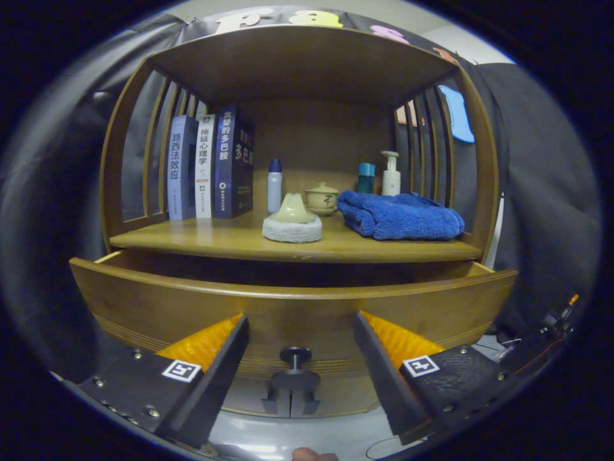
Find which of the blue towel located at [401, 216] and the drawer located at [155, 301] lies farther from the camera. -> The blue towel.
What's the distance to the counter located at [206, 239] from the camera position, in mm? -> About 234 millimeters.
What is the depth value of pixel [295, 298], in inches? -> About 5.2 inches.
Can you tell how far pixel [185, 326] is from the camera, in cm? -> About 13.2 centimeters.
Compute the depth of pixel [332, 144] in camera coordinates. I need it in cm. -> About 52.0 centimeters.
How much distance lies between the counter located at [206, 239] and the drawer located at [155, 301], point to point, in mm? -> About 119 millimeters.
